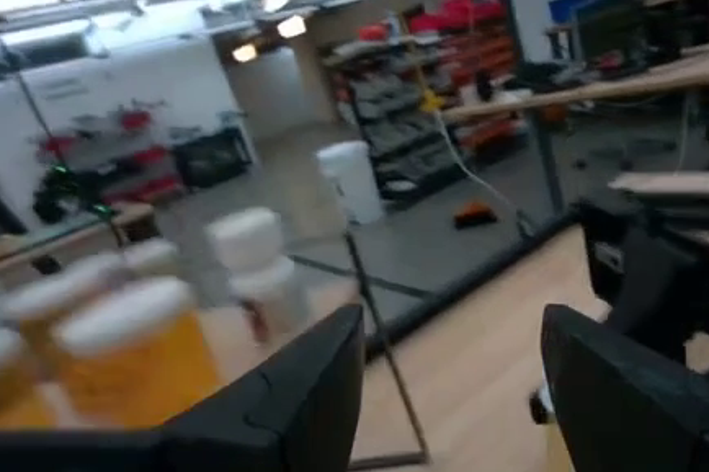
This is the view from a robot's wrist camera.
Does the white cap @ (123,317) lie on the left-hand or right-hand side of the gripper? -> Left, I think.
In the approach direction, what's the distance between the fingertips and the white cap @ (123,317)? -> 2.5 in from the fingertips.
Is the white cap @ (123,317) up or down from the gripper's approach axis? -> Go down.
